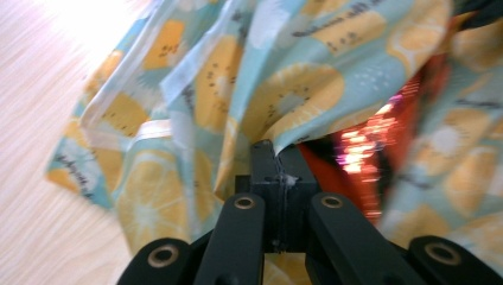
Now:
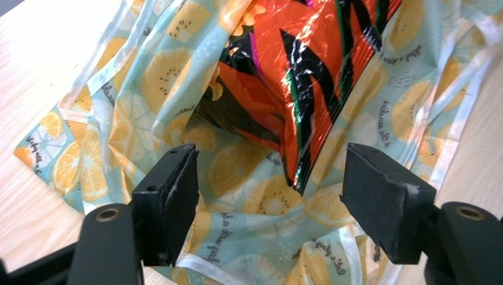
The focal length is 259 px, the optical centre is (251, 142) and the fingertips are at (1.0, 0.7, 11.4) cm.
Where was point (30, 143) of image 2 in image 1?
[62, 162]
